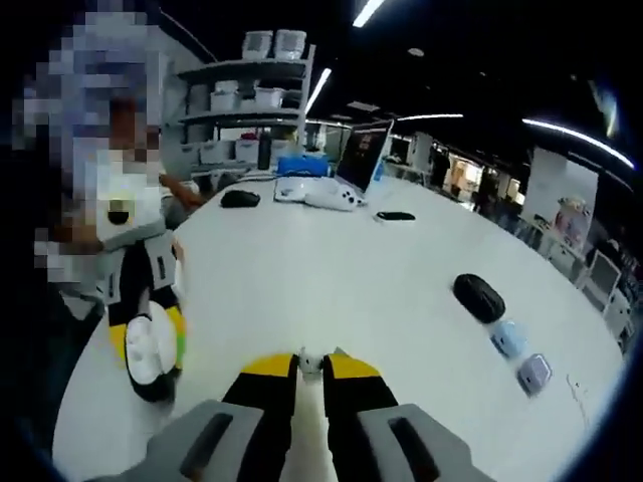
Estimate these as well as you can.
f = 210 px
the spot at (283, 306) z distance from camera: 0.22 m
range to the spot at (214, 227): 0.37 m
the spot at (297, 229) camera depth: 0.39 m
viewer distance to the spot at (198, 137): 2.23 m
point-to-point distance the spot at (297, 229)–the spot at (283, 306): 0.21 m
